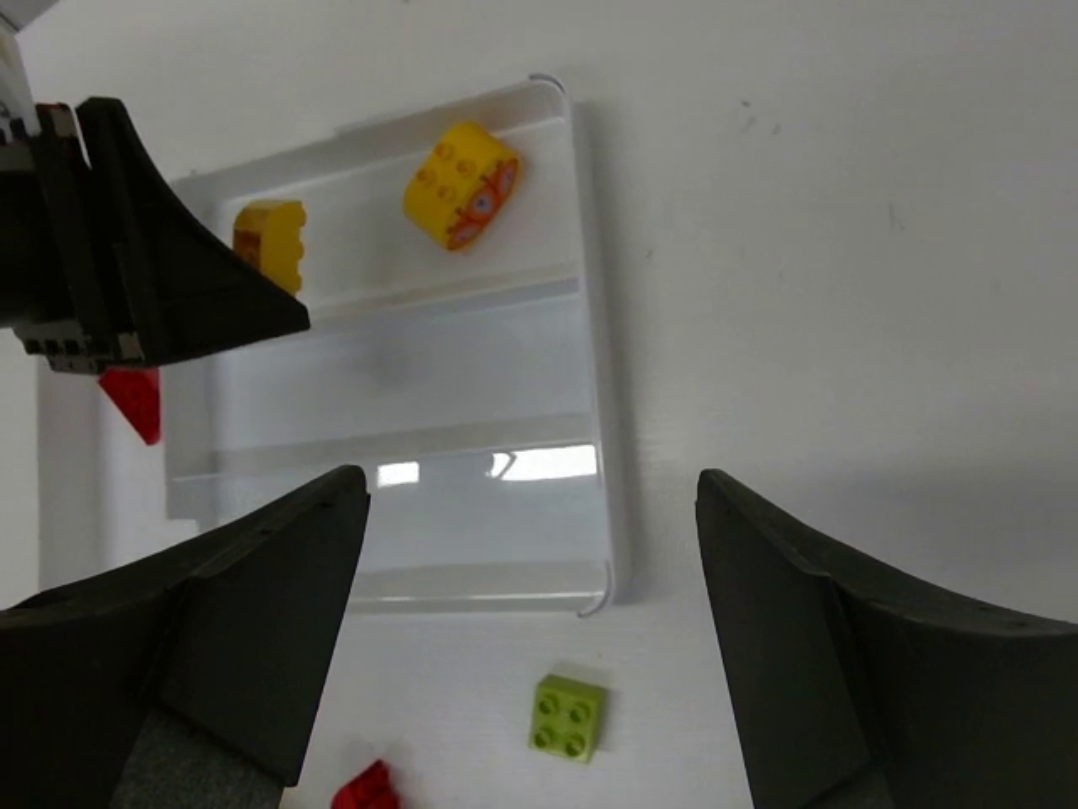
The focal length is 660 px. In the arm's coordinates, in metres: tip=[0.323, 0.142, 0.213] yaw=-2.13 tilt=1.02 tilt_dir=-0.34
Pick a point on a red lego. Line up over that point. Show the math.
Red lego: pixel (132, 388)
Spot straight below the gripper: (675, 479)
Error right in the image ~ -0.339 m
Error up in the image ~ 0.055 m
Image right, in the arm's axes = (cos(yaw), sin(yaw)) = (cos(-2.13), sin(-2.13)) = (-0.531, -0.848)
Image up, in the arm's axes = (-sin(yaw), cos(yaw)) = (0.848, -0.531)
Move = error right * image right + error up * image up = -0.339 * (-0.531, -0.848) + 0.055 * (0.848, -0.531) = (0.227, 0.258) m
Target = tip + move = (0.323, 0.142) + (0.227, 0.258) = (0.550, 0.400) m
Distance to move = sqrt(0.227**2 + 0.258**2) = 0.344 m
Lined up to begin with (within 0.02 m)? 0.344 >= 0.02, so no
